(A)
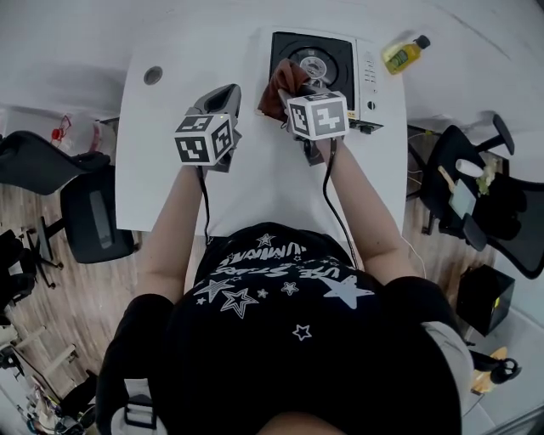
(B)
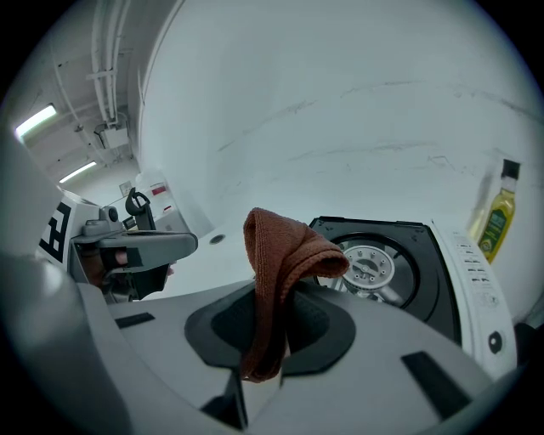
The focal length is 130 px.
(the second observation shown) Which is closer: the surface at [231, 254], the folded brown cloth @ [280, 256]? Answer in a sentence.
Between the surface at [231, 254] and the folded brown cloth @ [280, 256], the one closer to the camera is the folded brown cloth @ [280, 256].
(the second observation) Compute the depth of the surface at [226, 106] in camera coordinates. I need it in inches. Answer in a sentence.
The distance from the camera to the surface at [226, 106] comes out to 11.8 in.
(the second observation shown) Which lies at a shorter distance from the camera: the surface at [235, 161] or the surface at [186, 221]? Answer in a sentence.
For the surface at [235, 161] versus the surface at [186, 221], closer to the camera is the surface at [235, 161].
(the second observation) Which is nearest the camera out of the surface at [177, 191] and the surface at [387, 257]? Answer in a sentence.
Between the surface at [177, 191] and the surface at [387, 257], the lens is nearest to the surface at [387, 257].
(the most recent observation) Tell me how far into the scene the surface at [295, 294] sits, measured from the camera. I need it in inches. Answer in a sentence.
Measured from the camera, the surface at [295, 294] is 3.0 in away.
